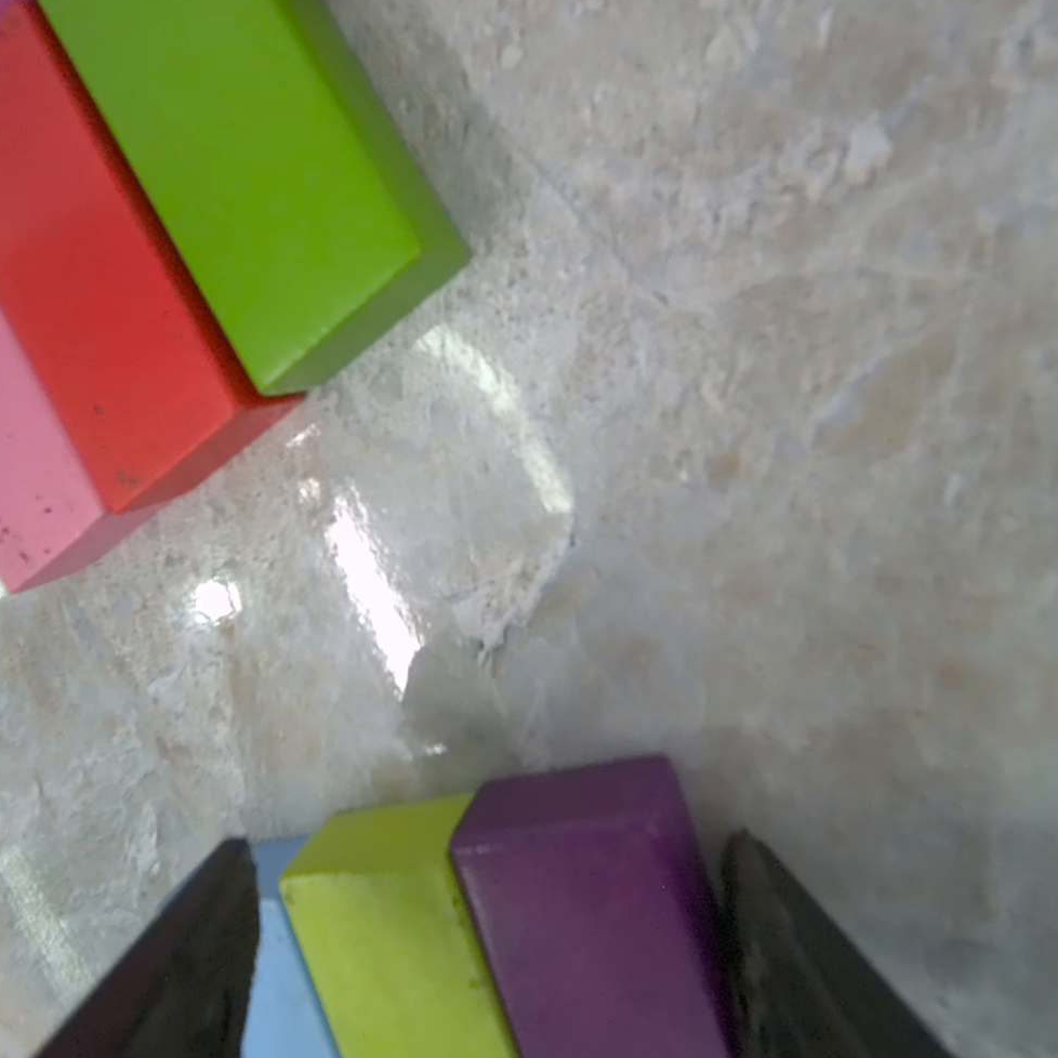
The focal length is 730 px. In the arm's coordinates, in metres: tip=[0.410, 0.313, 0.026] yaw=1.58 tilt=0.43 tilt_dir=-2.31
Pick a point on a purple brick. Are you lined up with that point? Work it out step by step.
Purple brick: pixel (586, 936)
Spot straight below the gripper: (505, 876)
Gap right in the image ≈ 0.011 m
Gap up in the image ≈ -0.004 m
Image right, in the arm's axes = (cos(yaw), sin(yaw)) = (cos(1.58), sin(1.58)) = (-0.009, 1.000)
Image up, in the arm's axes = (-sin(yaw), cos(yaw)) = (-1.000, -0.009)
Move = gap right * image right + gap up * image up = 0.011 * (-0.009, 1.000) + (-0.004) * (-1.000, -0.009) = (0.004, 0.011) m
New position = tip + move = (0.410, 0.313) + (0.004, 0.011) = (0.414, 0.324) m
Length of the move = sqrt(0.004^2 + 0.011^2) = 0.012 m
Lined up (within 0.02 m)? 0.012 < 0.02, so yes
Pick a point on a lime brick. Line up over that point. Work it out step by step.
Lime brick: pixel (396, 957)
Spot straight below the gripper: (505, 876)
Gap right in the image ≈ -0.015 m
Gap up in the image ≈ -0.014 m
Image right, in the arm's axes = (cos(yaw), sin(yaw)) = (cos(1.58), sin(1.58)) = (-0.009, 1.000)
Image up, in the arm's axes = (-sin(yaw), cos(yaw)) = (-1.000, -0.009)
Move = gap right * image right + gap up * image up = -0.015 * (-0.009, 1.000) + (-0.014) * (-1.000, -0.009) = (0.014, -0.015) m
New position = tip + move = (0.410, 0.313) + (0.014, -0.015) = (0.424, 0.298) m
Length of the move = sqrt(0.014^2 + (-0.015)^2) = 0.021 m
Lined up to begin with (within 0.02 m)? 0.021 >= 0.02, so no
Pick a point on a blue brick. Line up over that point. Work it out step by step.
Blue brick: pixel (290, 1039)
Spot straight below the gripper: (505, 876)
Gap right in the image ≈ -0.034 m
Gap up in the image ≈ -0.034 m
Image right, in the arm's axes = (cos(yaw), sin(yaw)) = (cos(1.58), sin(1.58)) = (-0.009, 1.000)
Image up, in the arm's axes = (-sin(yaw), cos(yaw)) = (-1.000, -0.009)
Move = gap right * image right + gap up * image up = -0.034 * (-0.009, 1.000) + (-0.034) * (-1.000, -0.009) = (0.034, -0.034) m
New position = tip + move = (0.410, 0.313) + (0.034, -0.034) = (0.444, 0.279) m
Length of the move = sqrt(0.034^2 + (-0.034)^2) = 0.048 m
Lined up to begin with (within 0.02 m)? 0.048 >= 0.02, so no
